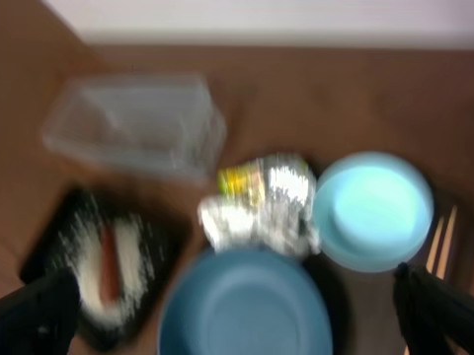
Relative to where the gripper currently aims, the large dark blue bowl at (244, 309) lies 17 mm to the right and 242 mm down.
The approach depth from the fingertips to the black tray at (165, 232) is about 335 mm.
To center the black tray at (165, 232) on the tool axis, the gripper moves 99 mm to the left and 208 mm down.
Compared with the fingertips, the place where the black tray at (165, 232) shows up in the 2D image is higher.
